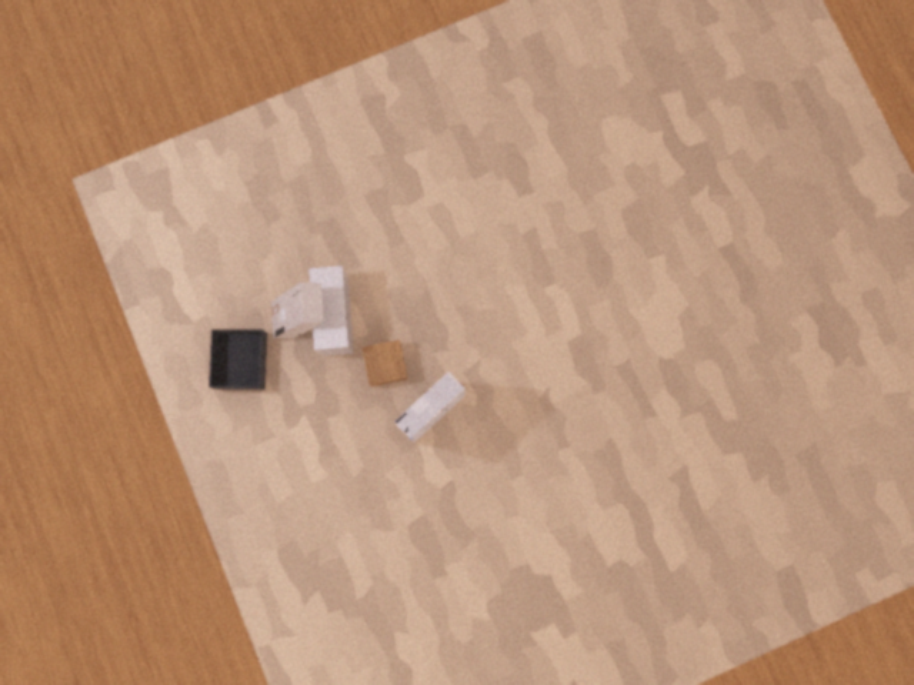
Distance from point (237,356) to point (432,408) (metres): 0.279
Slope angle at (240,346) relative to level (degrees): 0
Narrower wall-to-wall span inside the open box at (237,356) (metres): 0.059
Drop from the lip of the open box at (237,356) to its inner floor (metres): 0.029
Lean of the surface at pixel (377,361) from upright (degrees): 90
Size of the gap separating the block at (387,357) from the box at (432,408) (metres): 0.036
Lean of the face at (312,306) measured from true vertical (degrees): 61
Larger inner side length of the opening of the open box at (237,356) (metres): 0.068
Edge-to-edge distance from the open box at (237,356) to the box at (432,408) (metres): 0.175
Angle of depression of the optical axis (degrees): 82
